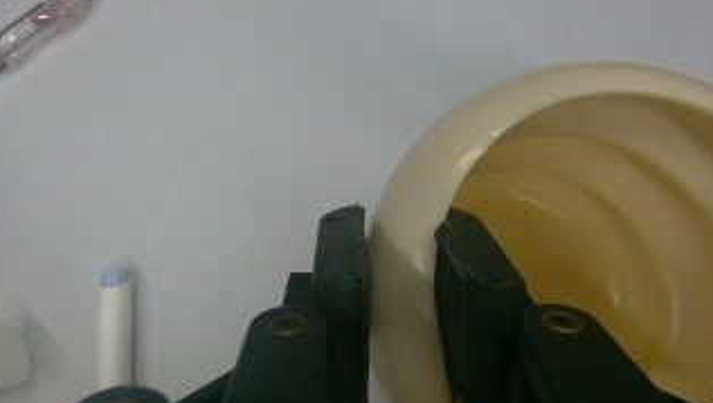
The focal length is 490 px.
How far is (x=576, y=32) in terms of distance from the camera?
9.03 inches

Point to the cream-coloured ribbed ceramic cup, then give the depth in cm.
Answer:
(606,264), 15.8 cm

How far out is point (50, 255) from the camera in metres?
0.21

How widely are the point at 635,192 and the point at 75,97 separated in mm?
232

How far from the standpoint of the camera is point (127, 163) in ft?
0.71

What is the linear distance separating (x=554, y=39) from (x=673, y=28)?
55 mm

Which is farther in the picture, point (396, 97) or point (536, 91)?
point (396, 97)

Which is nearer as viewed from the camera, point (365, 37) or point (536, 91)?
point (536, 91)

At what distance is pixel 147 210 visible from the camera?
8.36 inches

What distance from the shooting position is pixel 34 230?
21.1 cm

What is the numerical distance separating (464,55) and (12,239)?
218 mm

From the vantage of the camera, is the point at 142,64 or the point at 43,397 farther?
the point at 142,64

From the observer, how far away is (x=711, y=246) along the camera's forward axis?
133mm

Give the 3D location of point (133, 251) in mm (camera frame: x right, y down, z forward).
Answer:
(-96, 21, 208)

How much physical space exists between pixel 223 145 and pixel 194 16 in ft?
0.22

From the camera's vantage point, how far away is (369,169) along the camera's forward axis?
0.704ft

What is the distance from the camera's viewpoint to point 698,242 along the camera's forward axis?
136 mm

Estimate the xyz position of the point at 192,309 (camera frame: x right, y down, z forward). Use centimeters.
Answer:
(-6.8, 4.5, 20.1)
